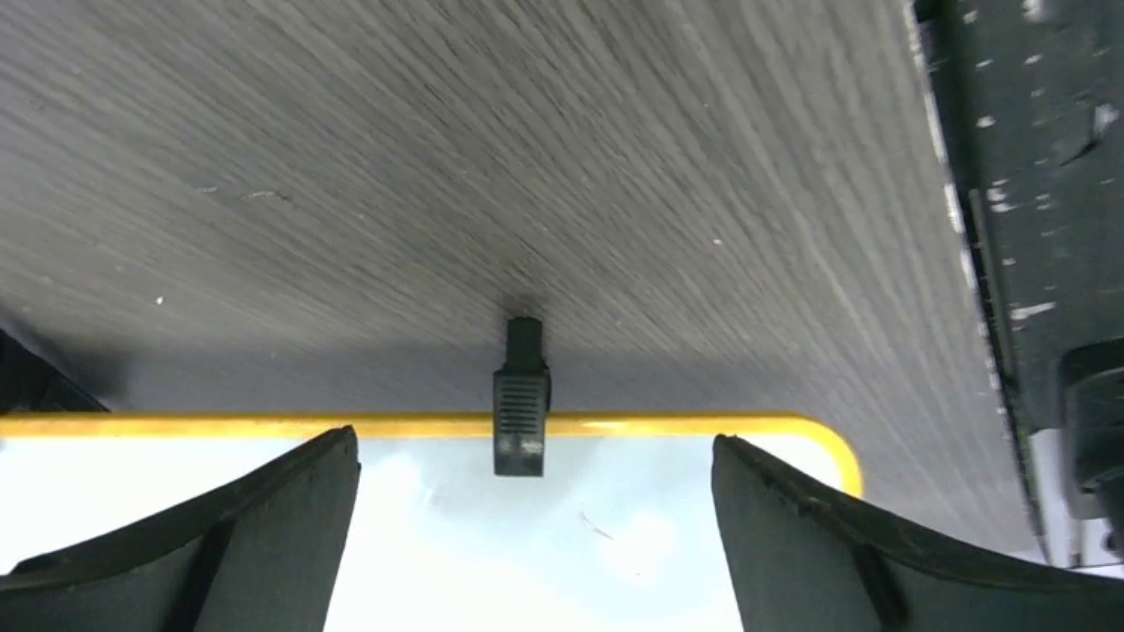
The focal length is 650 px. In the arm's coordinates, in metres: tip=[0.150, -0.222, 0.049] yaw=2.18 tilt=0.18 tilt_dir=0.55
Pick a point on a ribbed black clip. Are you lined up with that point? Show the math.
Ribbed black clip: pixel (523, 385)
Going straight down, the gripper lands at: (534, 347)
Offset right in the image ≈ -0.003 m
Offset up in the image ≈ -0.005 m
Image right, in the arm's axes = (cos(yaw), sin(yaw)) = (cos(2.18), sin(2.18)) = (-0.572, 0.820)
Image up, in the arm's axes = (-sin(yaw), cos(yaw)) = (-0.820, -0.572)
Move = offset right · image right + offset up · image up = -0.003 · (-0.572, 0.820) + (-0.005) · (-0.820, -0.572) = (0.006, 0.000) m
Goal = tip + move = (0.150, -0.222) + (0.006, 0.000) = (0.156, -0.222) m
Length of the move = √(0.006² + 0.000²) = 0.006 m
Lined up (within 0.02 m)? 0.006 < 0.02, so yes
